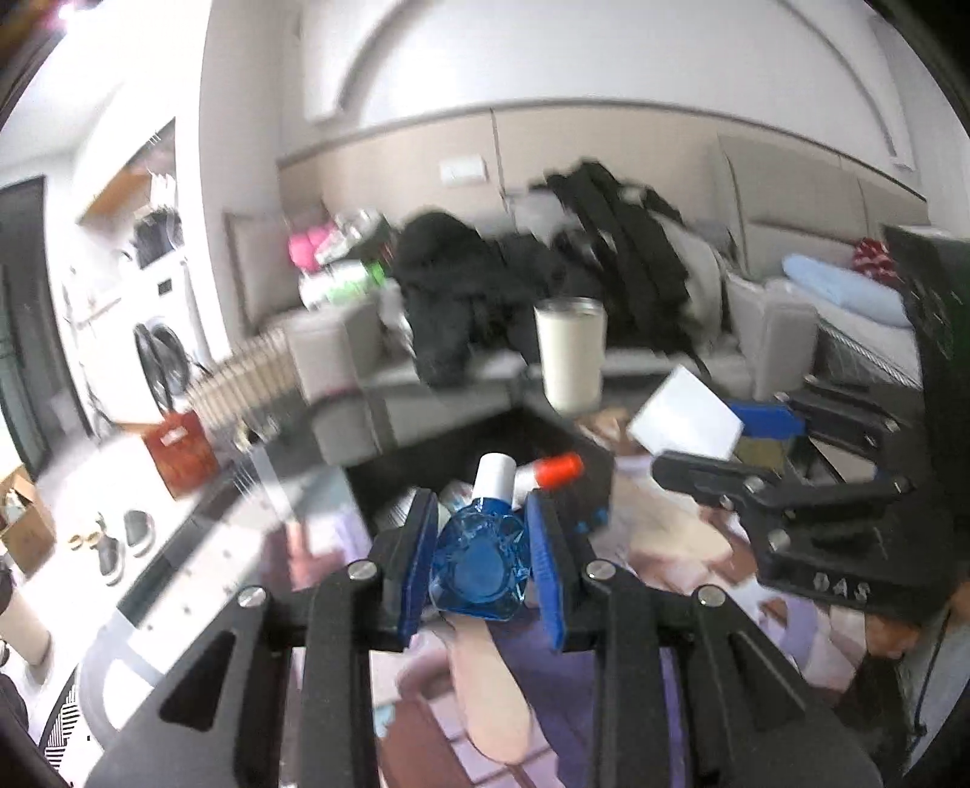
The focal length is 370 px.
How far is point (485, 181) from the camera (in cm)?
131.0
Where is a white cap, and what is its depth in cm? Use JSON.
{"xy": [495, 477], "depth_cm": 12.5}
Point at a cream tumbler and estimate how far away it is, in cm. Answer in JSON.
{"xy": [570, 352], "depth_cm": 43.2}
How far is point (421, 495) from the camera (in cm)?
11.6
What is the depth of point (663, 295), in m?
0.765
